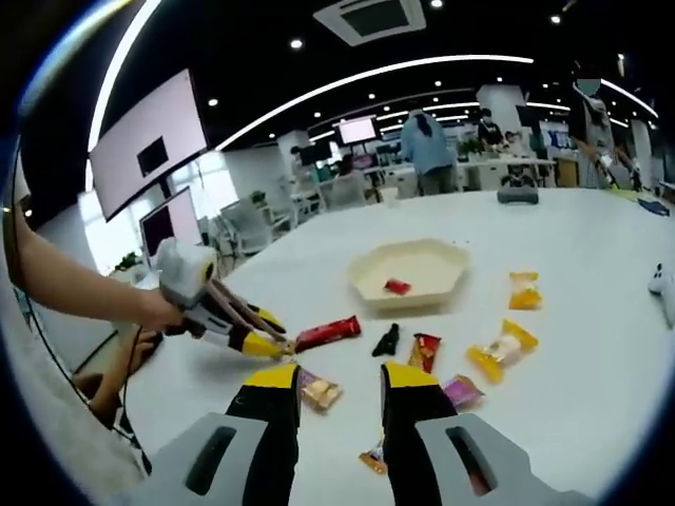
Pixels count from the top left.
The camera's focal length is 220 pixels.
Query: What depth would a depth sensor at the camera report for the spot at pixel (224, 137), in cm?
Result: 387 centimeters
Query: Depth of the spot at pixel (409, 225) minus depth of the spot at pixel (427, 294), in cm?
Result: 37 centimeters
Query: Depth estimate for the spot at pixel (369, 74), please. In cm, please.
Result: 266 centimeters
Query: Which object has the greater depth, the spot at pixel (247, 255) or the spot at pixel (489, 272)?
Result: The spot at pixel (247, 255)
Query: Give me the direct distance from the spot at pixel (361, 185) to the spot at pixel (427, 294). In cm, please.
Result: 205 centimeters
Query: More than 500 centimeters between the camera and the spot at pixel (361, 185)? Reply YES or NO.
Result: NO
